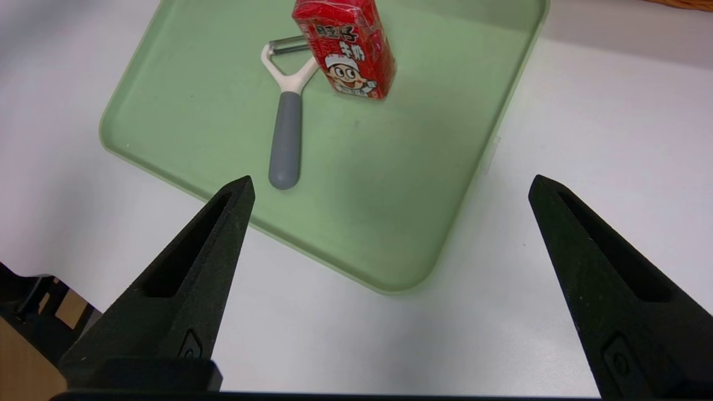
The longest visible dimension of the grey handle is 86 millimetres.
The distance between the camera and the grey handle comes out to 303 millimetres.
A string stretched from the red milk carton located at [340, 23] to the grey handle located at [288, 123] would measure 103 millimetres.
The distance between the lens and the white Y-peeler is 292 millimetres.
A grasp on the grey handle requires a jaw opening of about 23 millimetres.
